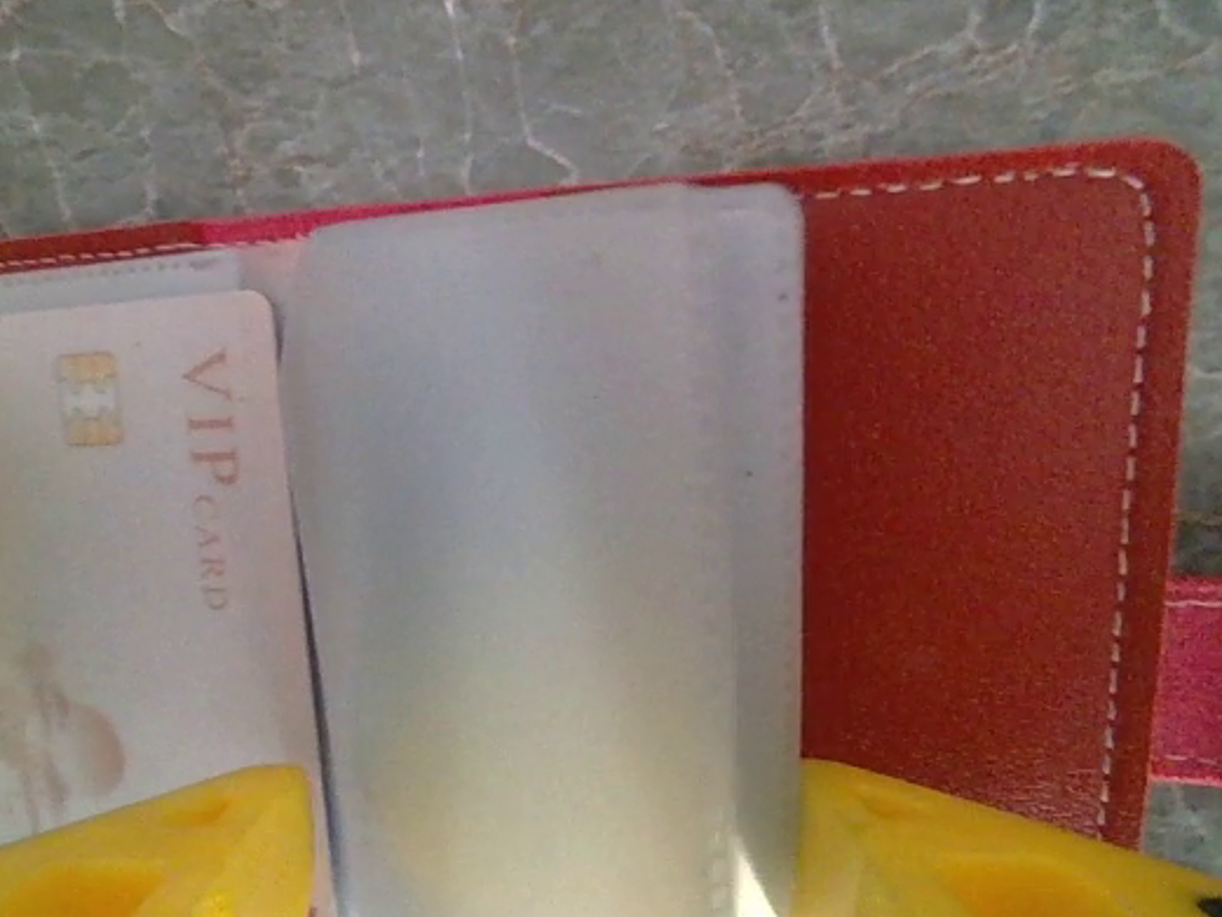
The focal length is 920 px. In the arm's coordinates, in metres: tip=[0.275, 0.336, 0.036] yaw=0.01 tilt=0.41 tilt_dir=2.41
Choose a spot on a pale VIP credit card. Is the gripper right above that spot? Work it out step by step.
Pale VIP credit card: pixel (130, 585)
Spot straight below the gripper: (540, 804)
Error right in the picture ≈ -0.058 m
Error up in the picture ≈ 0.015 m
Picture right, in the arm's axes = (cos(yaw), sin(yaw)) = (cos(0.01), sin(0.01)) = (1.000, 0.010)
Picture up, in the arm's axes = (-sin(yaw), cos(yaw)) = (-0.010, 1.000)
Move = error right * picture right + error up * picture up = -0.058 * (1.000, 0.010) + 0.015 * (-0.010, 1.000) = (-0.058, 0.014) m
New position = tip + move = (0.275, 0.336) + (-0.058, 0.014) = (0.217, 0.350) m
Distance to move = sqrt((-0.058)^2 + 0.014^2) = 0.060 m
Lined up (within 0.02 m)? 0.060 >= 0.02, so no
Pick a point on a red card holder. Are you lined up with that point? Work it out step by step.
Red card holder: pixel (998, 491)
Spot straight below the gripper: (540, 804)
Error right in the picture ≈ 0.042 m
Error up in the picture ≈ 0.032 m
Picture right, in the arm's axes = (cos(yaw), sin(yaw)) = (cos(0.01), sin(0.01)) = (1.000, 0.010)
Picture up, in the arm's axes = (-sin(yaw), cos(yaw)) = (-0.010, 1.000)
Move = error right * picture right + error up * picture up = 0.042 * (1.000, 0.010) + 0.032 * (-0.010, 1.000) = (0.042, 0.032) m
New position = tip + move = (0.275, 0.336) + (0.042, 0.032) = (0.317, 0.368) m
Distance to move = sqrt(0.042^2 + 0.032^2) = 0.053 m
Lined up (within 0.02 m)? 0.053 >= 0.02, so no
